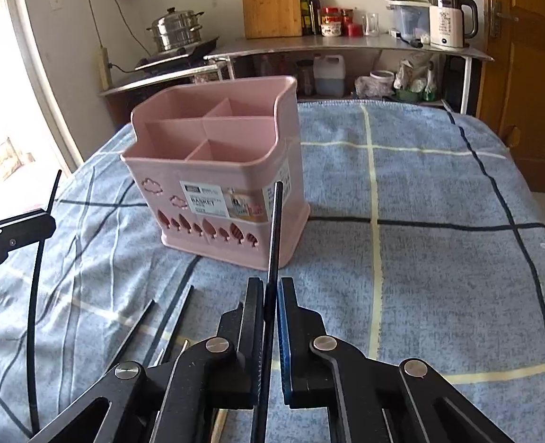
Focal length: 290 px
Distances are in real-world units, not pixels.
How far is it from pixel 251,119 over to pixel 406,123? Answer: 12.8 in
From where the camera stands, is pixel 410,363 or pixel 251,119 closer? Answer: Pixel 410,363
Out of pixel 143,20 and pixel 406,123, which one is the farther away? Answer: Pixel 143,20
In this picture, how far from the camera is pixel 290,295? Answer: 4.2 in
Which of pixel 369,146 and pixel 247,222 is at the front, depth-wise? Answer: Pixel 247,222
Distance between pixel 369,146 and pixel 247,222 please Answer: 9.7 in
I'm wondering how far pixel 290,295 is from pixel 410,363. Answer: 2.0 in
